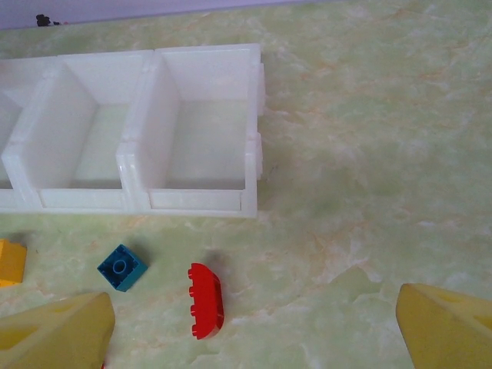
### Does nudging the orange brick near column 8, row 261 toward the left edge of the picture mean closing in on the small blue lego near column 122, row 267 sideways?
no

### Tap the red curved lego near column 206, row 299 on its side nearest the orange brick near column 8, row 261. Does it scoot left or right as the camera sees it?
right

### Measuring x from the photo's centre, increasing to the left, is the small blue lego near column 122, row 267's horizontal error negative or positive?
positive

